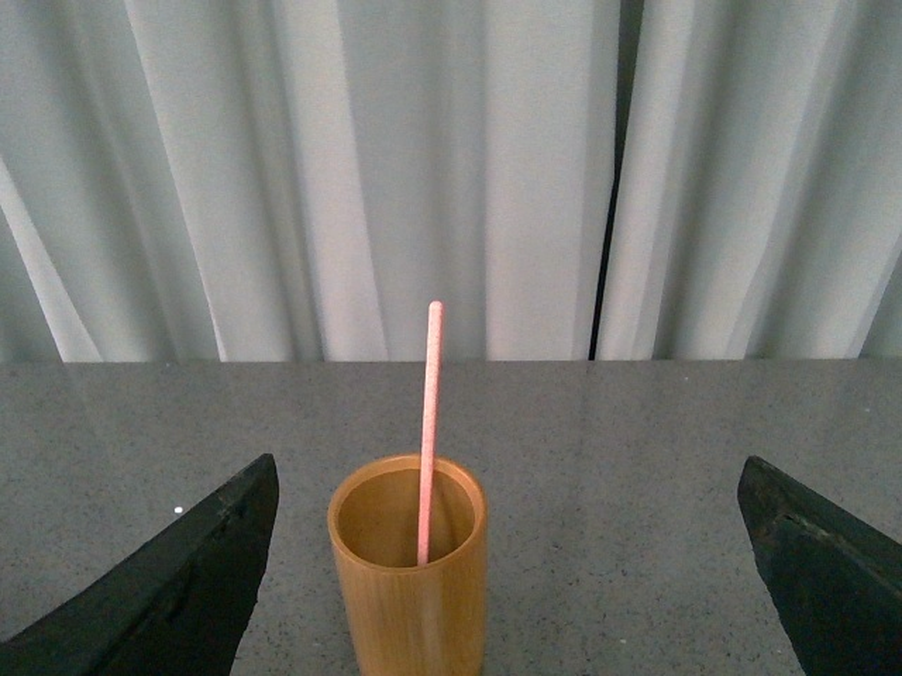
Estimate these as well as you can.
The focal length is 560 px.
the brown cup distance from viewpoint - 27 cm.
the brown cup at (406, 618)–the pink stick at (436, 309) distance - 16 cm.
